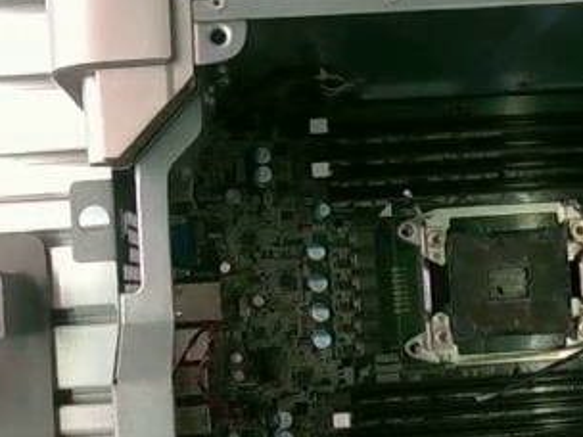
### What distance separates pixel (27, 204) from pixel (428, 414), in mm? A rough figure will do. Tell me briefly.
Just about 221 mm.

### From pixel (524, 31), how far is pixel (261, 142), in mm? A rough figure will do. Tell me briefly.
approx 142 mm

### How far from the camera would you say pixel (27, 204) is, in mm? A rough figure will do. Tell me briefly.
Approximately 376 mm.

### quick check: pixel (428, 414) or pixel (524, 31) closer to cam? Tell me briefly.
Pixel (524, 31) is nearer.

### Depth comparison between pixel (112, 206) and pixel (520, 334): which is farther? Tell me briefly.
The more distant is pixel (520, 334).

